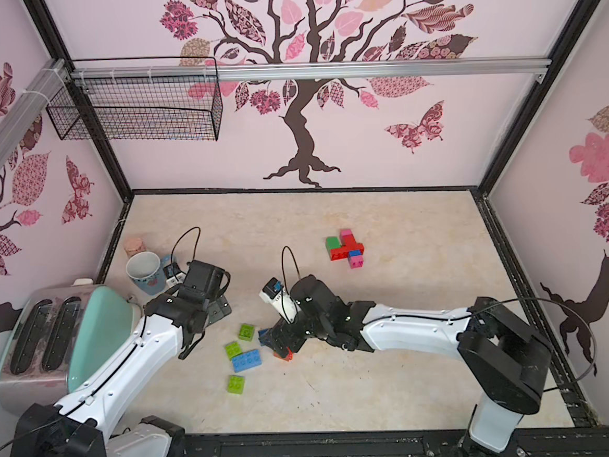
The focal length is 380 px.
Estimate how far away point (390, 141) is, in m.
1.16
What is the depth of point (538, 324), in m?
0.97
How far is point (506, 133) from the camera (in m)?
1.12
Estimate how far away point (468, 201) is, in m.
1.21
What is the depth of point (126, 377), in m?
0.47
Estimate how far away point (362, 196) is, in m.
1.23
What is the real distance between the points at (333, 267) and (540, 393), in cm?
62.2
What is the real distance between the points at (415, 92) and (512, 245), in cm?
55.4
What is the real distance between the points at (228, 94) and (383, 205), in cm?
57.3
